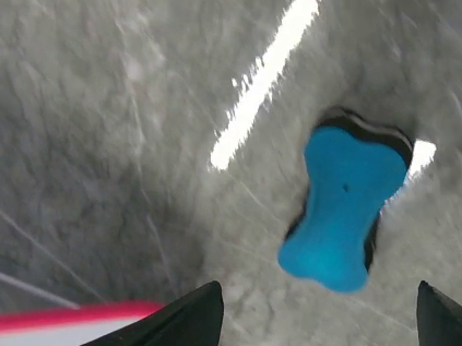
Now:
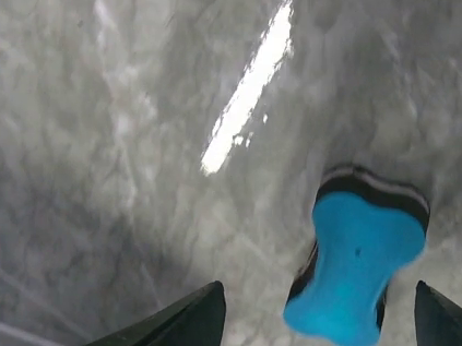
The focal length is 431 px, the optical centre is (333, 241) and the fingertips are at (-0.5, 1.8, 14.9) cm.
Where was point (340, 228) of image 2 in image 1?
[330, 163]
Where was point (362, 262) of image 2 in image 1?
[349, 198]
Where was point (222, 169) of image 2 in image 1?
[223, 115]
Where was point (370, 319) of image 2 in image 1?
[359, 259]
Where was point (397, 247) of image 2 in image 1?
[381, 181]
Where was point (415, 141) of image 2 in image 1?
[399, 84]
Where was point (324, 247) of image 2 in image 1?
[315, 183]
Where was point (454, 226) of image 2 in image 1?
[437, 169]
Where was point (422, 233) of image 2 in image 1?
[404, 166]
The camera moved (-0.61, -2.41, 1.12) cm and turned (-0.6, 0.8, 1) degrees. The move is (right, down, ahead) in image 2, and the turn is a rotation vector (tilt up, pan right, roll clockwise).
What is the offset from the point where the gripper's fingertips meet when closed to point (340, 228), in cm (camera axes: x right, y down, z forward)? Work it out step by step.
Same point in image 1: (330, 163)
Lens distortion: small
With the camera's turn undone = (330, 163) rotated by (0.6, -0.8, -1) degrees = (323, 158)
Parallax in y = 158 − 228 = -70 px
Pixels from centre = 158 − 241 = -83 px
Depth = (focal length × move down − pixels from centre × move ahead) ÷ parallax = (431 × (-2.41) − (-83) × 1.12) ÷ (-70) = (-1038.71 − (-92.96)) ÷ (-70) = -945.75 ÷ (-70) = 13.5 cm
Right of the camera = (x − centre x) × depth ÷ focal length = (340 − 333) × 13.5 ÷ 431 = 0.2 cm
Down from the camera = (y − centre y) × depth ÷ focal length = (228 − 241) × 13.5 ÷ 431 = -0.4 cm
From the fingertips = (right, down, depth) − fingertips = (0.2, -0.4, 13.5) − (-0.5, 1.8, 14.9) = (0.7, -2.2, -1.4) cm
Would the fingertips close on that exact spot? no
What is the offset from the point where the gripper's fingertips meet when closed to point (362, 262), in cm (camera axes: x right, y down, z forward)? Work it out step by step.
Same point in image 1: (349, 198)
Lens distortion: small
With the camera's turn undone = (349, 198) rotated by (0.6, -0.8, -1) degrees = (342, 193)
Parallax in y = 193 − 262 = -69 px
Pixels from centre = 193 − 241 = -48 px
Depth = (focal length × move down − pixels from centre × move ahead) ÷ parallax = (431 × (-2.41) − (-48) × 1.12) ÷ (-69) = (-1038.71 − (-53.76)) ÷ (-69) = -984.95 ÷ (-69) = 14.3 cm
Right of the camera = (x − centre x) × depth ÷ focal length = (362 − 333) × 14.3 ÷ 431 = 1.0 cm
Down from the camera = (y − centre y) × depth ÷ focal length = (262 − 241) × 14.3 ÷ 431 = 0.7 cm
From the fingertips = (right, down, depth) − fingertips = (1.0, 0.7, 14.3) − (-0.5, 1.8, 14.9) = (1.5, -1.1, -0.6) cm
Would the fingertips close on that exact spot? maybe
